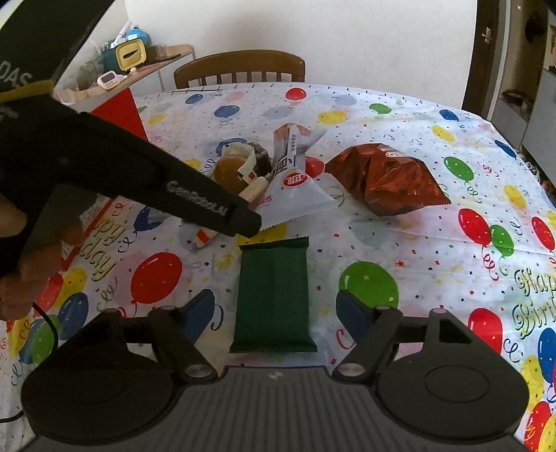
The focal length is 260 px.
The image puts the spot at pixel (205,247) at a depth of 20.8 cm.
Between the spot at pixel (100,279) and the spot at pixel (228,274), the distance is 12.1 cm.
Judging by eye, the spot at pixel (93,242) is 22.1 cm from the camera.
Between the spot at pixel (93,242) and the spot at pixel (184,45), the distance is 114.1 cm.
The camera is separated from the spot at pixel (184,45) by 92.1 cm.
In camera coordinates, the spot at pixel (247,263) has a depth of 18.9 cm.
